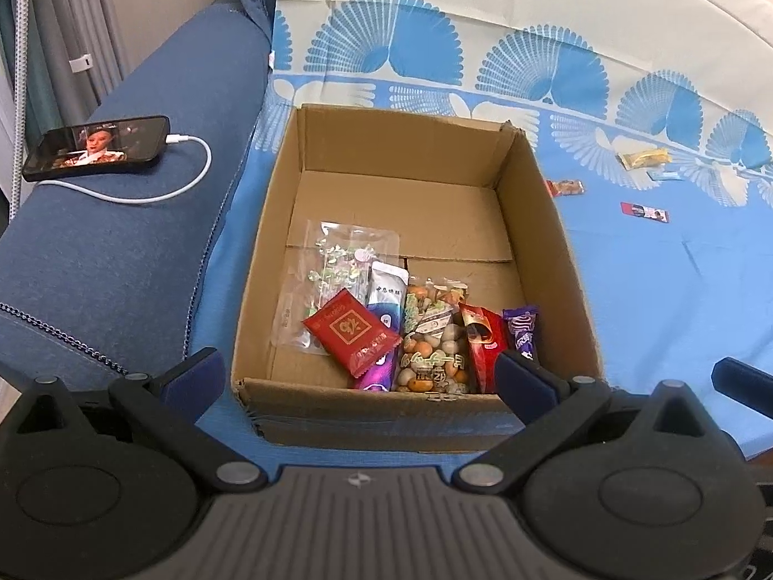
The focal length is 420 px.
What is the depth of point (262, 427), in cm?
31.6
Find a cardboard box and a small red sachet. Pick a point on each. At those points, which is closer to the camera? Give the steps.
Cardboard box: pixel (461, 190), depth ~ 54.5 cm
Small red sachet: pixel (350, 333), depth ~ 37.1 cm
Depths: 37.1 < 54.5
Closer: small red sachet
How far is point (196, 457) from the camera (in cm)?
6.2
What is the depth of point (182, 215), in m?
0.38
